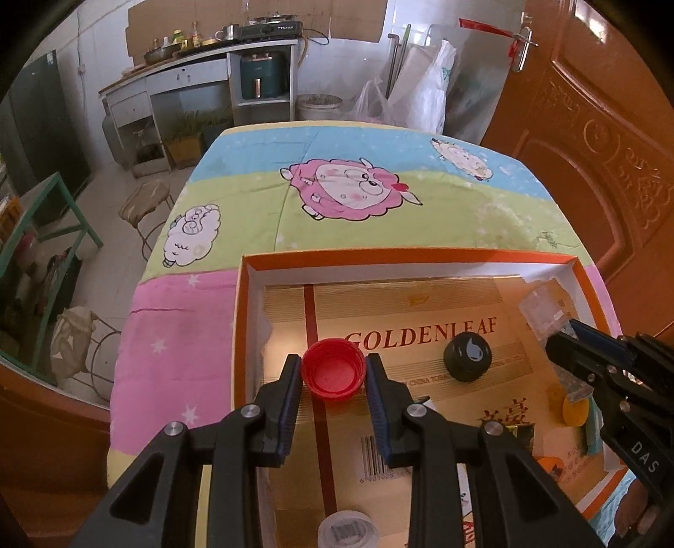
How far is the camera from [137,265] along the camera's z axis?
925mm

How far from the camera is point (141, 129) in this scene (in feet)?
3.374

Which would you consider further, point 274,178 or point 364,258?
point 274,178

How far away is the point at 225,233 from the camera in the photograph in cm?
19.1

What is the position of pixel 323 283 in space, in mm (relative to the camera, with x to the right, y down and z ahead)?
(-7, -7, 167)

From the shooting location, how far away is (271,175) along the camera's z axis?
0.235 meters

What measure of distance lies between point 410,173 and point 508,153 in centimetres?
67.6

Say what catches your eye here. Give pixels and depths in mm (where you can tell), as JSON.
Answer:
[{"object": "black cap", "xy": [467, 356], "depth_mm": 131}, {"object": "wooden door", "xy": [598, 139]}, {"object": "kitchen counter", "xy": [210, 68]}, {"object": "orange-rimmed cardboard tray", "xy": [404, 255], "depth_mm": 153}, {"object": "sheep-print cloth", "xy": [349, 190], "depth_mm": 229}, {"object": "stool", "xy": [145, 202], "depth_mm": 750}]

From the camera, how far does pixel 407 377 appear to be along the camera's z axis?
0.452 feet

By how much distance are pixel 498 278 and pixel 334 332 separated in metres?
0.143

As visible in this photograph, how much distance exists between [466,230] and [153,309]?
26.6 cm

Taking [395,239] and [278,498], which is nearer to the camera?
[278,498]

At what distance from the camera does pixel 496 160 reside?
1.065 ft

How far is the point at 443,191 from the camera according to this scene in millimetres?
243

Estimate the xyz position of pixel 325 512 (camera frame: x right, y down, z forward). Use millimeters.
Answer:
(-5, 110, 96)

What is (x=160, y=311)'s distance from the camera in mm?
149

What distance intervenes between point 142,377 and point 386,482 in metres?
0.156

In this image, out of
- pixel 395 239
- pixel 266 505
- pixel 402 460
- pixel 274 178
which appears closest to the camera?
pixel 402 460
